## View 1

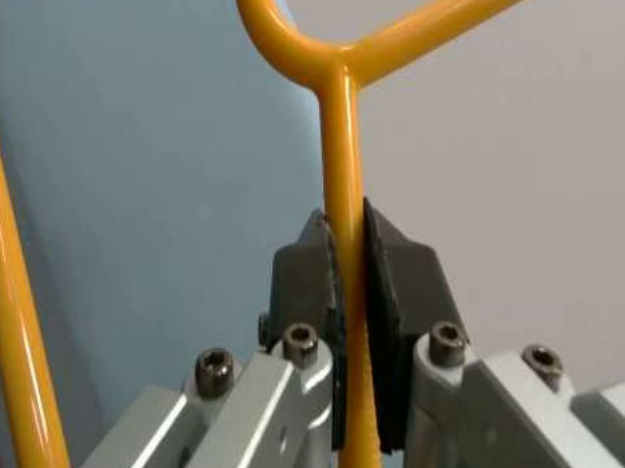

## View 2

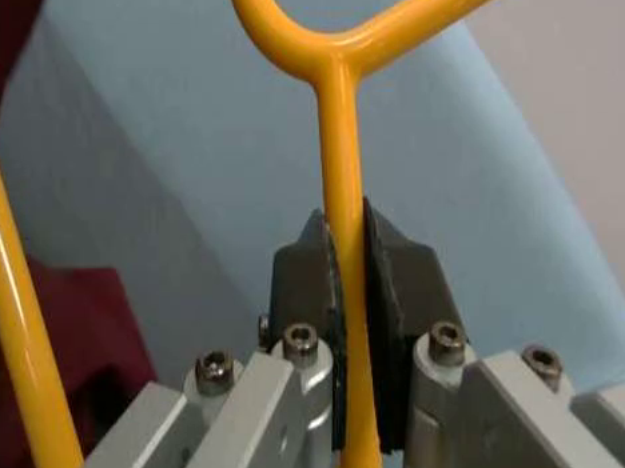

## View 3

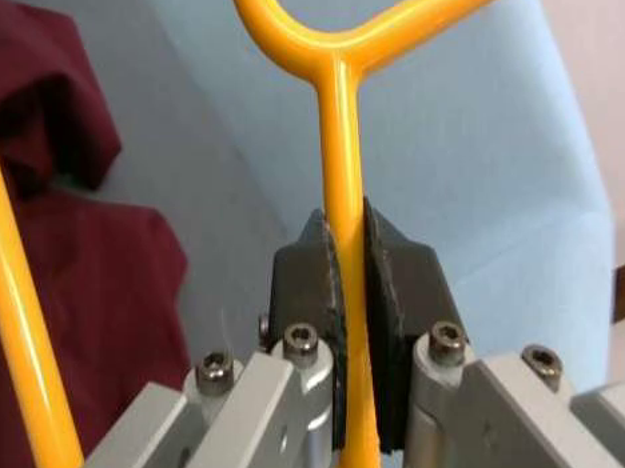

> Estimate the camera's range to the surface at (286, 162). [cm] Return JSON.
{"result_cm": 57.8}
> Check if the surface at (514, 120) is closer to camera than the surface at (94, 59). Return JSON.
{"result": false}
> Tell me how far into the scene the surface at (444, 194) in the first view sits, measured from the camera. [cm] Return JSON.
{"result_cm": 63.7}
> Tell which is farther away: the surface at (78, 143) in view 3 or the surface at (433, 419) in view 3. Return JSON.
{"result": "surface at (78, 143) in view 3"}
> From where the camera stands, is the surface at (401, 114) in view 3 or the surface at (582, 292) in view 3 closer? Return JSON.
{"result": "surface at (582, 292) in view 3"}
